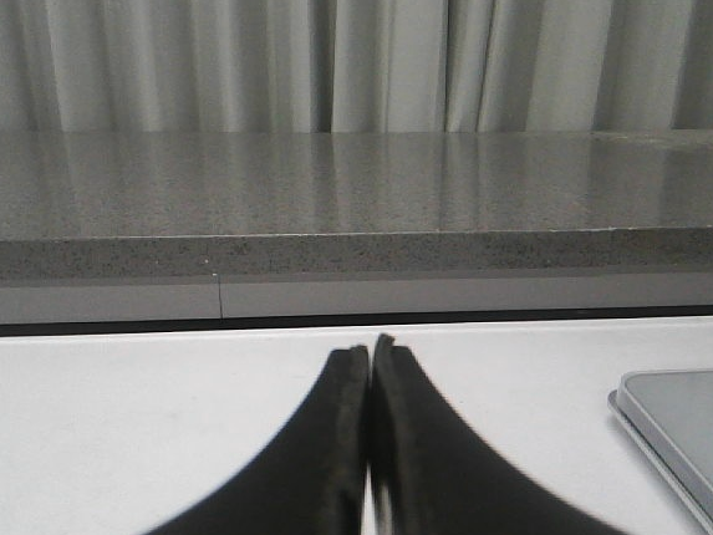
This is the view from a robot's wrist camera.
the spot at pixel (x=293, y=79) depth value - 1.11 metres
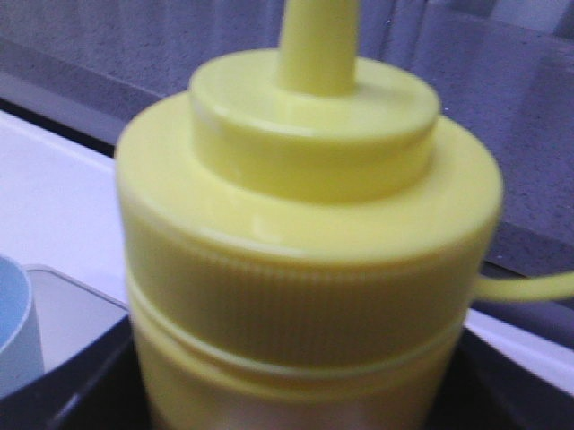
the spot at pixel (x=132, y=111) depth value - 0.42 metres
